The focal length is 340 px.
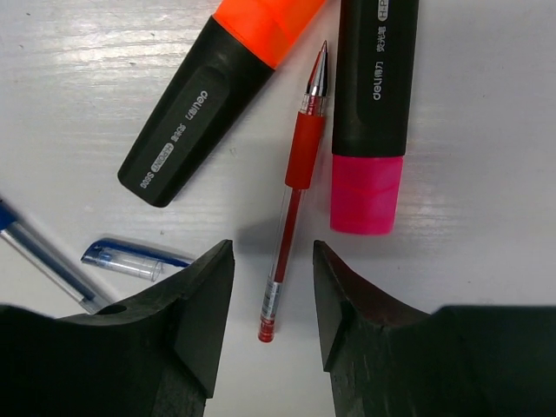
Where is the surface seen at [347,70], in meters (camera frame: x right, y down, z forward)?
(0.021, -0.047, 0.117)

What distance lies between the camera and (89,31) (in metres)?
0.12

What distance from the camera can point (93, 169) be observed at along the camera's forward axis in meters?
0.14

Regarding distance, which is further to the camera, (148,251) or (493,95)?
(148,251)

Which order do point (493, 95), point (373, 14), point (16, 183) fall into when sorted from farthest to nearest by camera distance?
point (16, 183)
point (493, 95)
point (373, 14)

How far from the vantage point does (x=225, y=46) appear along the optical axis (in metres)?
0.11

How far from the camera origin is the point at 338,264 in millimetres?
113

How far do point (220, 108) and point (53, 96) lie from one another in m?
0.07

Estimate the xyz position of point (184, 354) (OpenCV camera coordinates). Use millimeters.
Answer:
(-24, 35, 80)

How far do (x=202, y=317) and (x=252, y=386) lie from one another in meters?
0.12

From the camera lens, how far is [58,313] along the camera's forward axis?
0.17 m

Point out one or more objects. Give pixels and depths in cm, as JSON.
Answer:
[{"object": "pink highlighter", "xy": [372, 113], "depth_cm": 11.8}, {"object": "blue pen", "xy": [39, 252], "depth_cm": 15.8}, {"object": "orange highlighter", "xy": [217, 95], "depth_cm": 11.8}, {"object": "red pen", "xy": [295, 200], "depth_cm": 14.5}]

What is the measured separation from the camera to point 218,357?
121 mm

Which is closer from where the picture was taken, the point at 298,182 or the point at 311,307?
the point at 298,182

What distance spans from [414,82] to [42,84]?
0.14m

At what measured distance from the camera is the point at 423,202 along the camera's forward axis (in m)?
0.14

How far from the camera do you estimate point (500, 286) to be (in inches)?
6.29

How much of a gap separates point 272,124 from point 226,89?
2.5 centimetres
